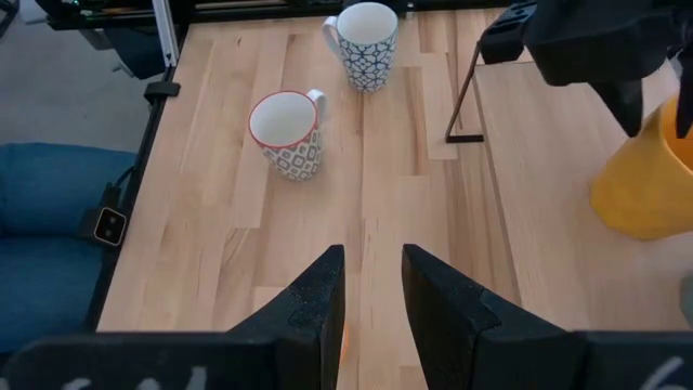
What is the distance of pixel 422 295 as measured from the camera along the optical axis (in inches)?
3.36

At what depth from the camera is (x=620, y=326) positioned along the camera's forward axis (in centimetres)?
26.4

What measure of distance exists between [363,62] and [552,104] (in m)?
0.251

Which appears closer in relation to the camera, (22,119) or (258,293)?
(258,293)

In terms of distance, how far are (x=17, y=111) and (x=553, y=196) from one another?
235.4 cm

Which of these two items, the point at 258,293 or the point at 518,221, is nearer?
the point at 518,221

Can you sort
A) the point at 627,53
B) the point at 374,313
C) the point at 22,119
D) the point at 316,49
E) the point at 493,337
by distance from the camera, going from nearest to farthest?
the point at 493,337
the point at 627,53
the point at 374,313
the point at 316,49
the point at 22,119

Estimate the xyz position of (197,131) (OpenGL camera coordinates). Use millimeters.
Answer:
(-231, 104, -558)

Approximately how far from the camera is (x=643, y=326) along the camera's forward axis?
0.863 ft

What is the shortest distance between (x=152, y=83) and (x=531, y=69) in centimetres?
57.9

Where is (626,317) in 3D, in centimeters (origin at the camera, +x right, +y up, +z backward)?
(21.8, -9.3, -26.6)

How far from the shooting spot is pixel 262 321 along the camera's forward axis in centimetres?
6.2

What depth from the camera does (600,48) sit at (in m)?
0.153

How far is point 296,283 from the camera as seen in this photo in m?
0.078

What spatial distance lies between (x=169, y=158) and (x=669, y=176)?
577 mm

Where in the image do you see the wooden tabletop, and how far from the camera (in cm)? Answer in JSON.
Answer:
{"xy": [368, 206], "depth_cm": 48.2}

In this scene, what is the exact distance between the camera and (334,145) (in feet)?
1.729

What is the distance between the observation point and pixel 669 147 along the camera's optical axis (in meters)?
0.223
